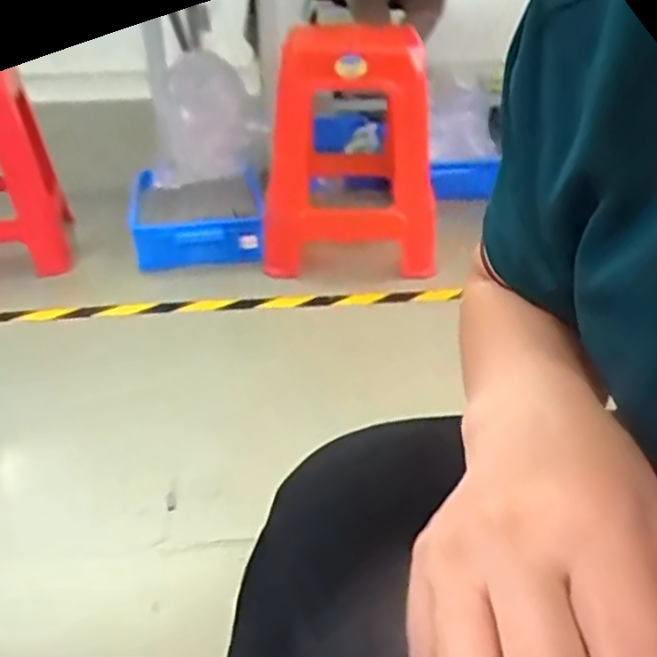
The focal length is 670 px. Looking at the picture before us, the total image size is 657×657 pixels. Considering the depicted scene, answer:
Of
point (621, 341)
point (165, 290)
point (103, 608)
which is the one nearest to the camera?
point (621, 341)

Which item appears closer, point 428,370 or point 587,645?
point 587,645

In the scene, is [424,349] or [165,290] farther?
[165,290]

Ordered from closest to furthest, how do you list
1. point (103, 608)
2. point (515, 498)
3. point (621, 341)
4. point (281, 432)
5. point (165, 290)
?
1. point (515, 498)
2. point (621, 341)
3. point (103, 608)
4. point (281, 432)
5. point (165, 290)

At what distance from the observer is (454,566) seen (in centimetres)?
21.2

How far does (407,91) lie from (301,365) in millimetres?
584

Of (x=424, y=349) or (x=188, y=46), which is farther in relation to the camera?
(x=188, y=46)

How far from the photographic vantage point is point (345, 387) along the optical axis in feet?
4.537

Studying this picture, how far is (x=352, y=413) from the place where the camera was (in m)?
1.377

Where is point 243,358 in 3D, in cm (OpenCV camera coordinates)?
(-17.7, 6.2, 139.1)

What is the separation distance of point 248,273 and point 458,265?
1.794ft

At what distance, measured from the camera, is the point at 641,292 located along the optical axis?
0.789 feet

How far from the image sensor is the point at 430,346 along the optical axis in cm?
145.2

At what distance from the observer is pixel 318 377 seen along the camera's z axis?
1.375 metres

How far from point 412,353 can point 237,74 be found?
78.5 cm

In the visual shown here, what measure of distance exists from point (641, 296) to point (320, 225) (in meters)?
1.109

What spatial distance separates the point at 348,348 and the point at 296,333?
0.114 metres

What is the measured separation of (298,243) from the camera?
1397 millimetres

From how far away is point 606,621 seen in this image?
0.185 metres

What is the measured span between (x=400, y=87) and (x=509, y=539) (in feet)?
4.055

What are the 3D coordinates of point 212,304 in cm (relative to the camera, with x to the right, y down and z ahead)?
(-25.5, -5.4, 146.3)

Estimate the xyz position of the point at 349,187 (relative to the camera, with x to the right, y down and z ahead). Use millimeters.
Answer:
(57, -385, 1821)

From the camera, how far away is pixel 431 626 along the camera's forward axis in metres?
0.215
